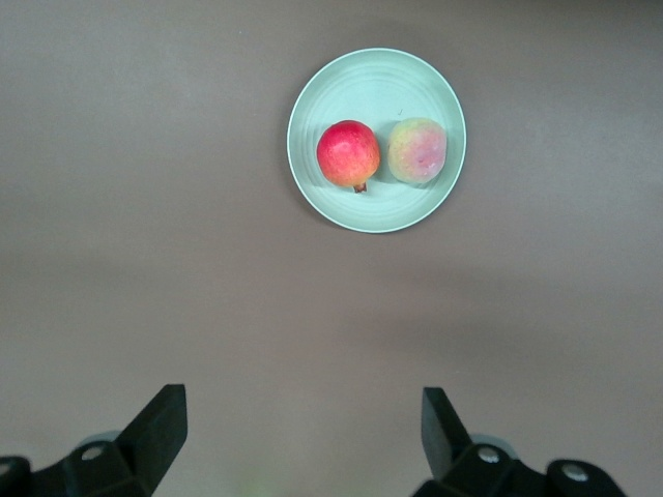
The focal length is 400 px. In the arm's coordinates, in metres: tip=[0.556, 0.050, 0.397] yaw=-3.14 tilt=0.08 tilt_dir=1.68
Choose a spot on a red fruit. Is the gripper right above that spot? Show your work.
Red fruit: pixel (348, 149)
Spot straight below the gripper: (320, 237)
Gap right in the picture ≈ 0.034 m
Gap up in the picture ≈ 0.114 m
Picture right, in the arm's axes = (cos(yaw), sin(yaw)) = (cos(-3.14), sin(-3.14)) = (-1.000, -0.002)
Picture up, in the arm's axes = (-sin(yaw), cos(yaw)) = (0.002, -1.000)
Move = gap right × picture right + gap up × picture up = 0.034 × (-1.000, -0.002) + 0.114 × (0.002, -1.000) = (-0.034, -0.114) m
Goal = tip + move = (0.556, 0.050) + (-0.034, -0.114) = (0.522, -0.064) m
Distance to move = √((-0.034)² + (-0.114)²) = 0.119 m
Lined up (within 0.02 m)? 0.119 ≥ 0.02, so no
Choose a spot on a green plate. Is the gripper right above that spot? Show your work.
Green plate: pixel (376, 87)
Spot straight below the gripper: (320, 237)
Gap right in the picture ≈ 0.074 m
Gap up in the picture ≈ 0.194 m
Picture right, in the arm's axes = (cos(yaw), sin(yaw)) = (cos(-3.14), sin(-3.14)) = (-1.000, -0.002)
Picture up, in the arm's axes = (-sin(yaw), cos(yaw)) = (0.002, -1.000)
Move = gap right × picture right + gap up × picture up = 0.074 × (-1.000, -0.002) + 0.194 × (0.002, -1.000) = (-0.074, -0.194) m
Goal = tip + move = (0.556, 0.050) + (-0.074, -0.194) = (0.482, -0.144) m
Distance to move = √((-0.074)² + (-0.194)²) = 0.208 m
Lined up (within 0.02 m)? 0.208 ≥ 0.02, so no
